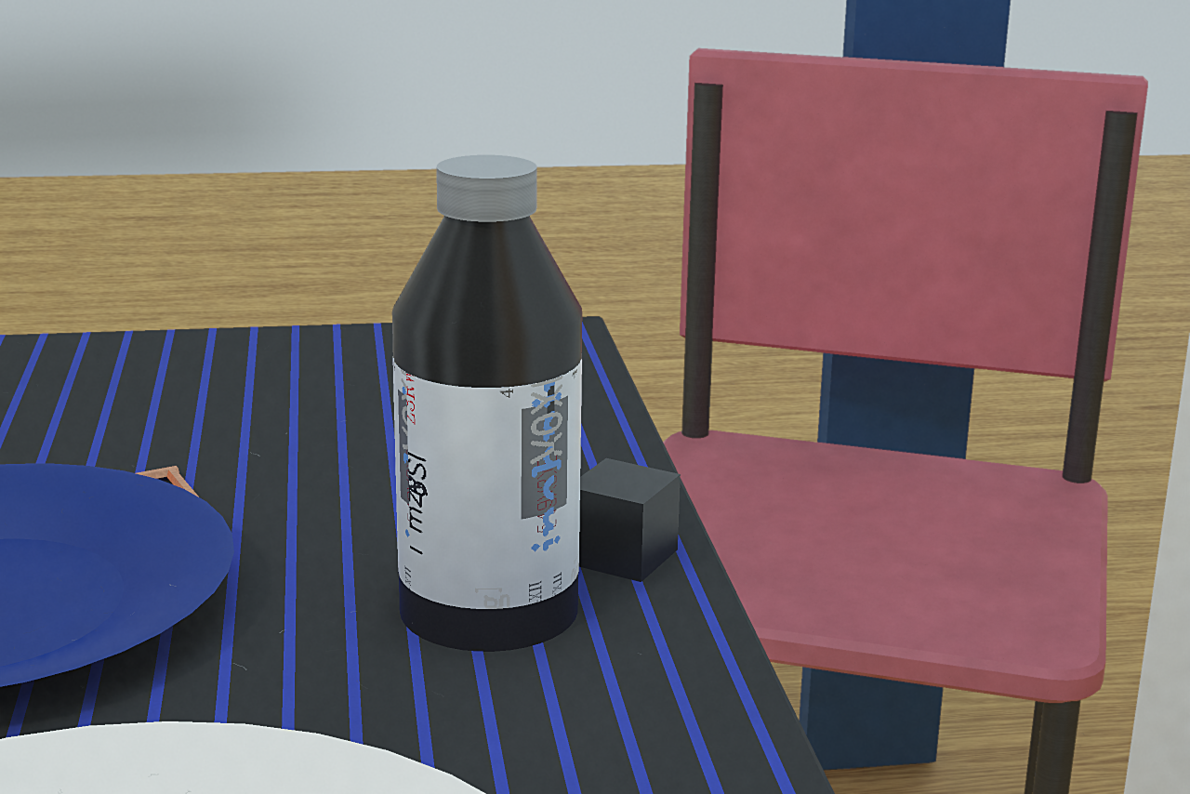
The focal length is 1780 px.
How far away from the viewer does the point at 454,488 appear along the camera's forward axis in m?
0.539

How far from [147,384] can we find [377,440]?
0.402ft

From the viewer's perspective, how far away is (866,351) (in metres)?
1.748

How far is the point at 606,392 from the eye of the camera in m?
0.774

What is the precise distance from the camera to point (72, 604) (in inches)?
22.60

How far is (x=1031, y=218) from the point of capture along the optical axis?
65.38 inches

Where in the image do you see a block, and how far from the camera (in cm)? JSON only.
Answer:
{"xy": [628, 519], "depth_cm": 59.9}

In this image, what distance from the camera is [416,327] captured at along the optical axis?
0.529 meters

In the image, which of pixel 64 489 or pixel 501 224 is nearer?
pixel 501 224

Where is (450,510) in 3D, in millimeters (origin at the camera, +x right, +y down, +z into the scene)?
(-44, 35, 543)

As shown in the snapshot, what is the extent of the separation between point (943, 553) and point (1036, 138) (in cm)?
39.3

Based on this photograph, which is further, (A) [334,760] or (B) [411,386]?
(B) [411,386]

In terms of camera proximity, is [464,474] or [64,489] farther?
[64,489]

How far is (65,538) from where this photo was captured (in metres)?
0.618

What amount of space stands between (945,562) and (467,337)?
3.609 feet

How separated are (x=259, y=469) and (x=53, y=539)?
94 mm

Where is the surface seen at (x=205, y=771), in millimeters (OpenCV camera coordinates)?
(-102, 98, 467)

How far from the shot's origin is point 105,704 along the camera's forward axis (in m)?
0.525
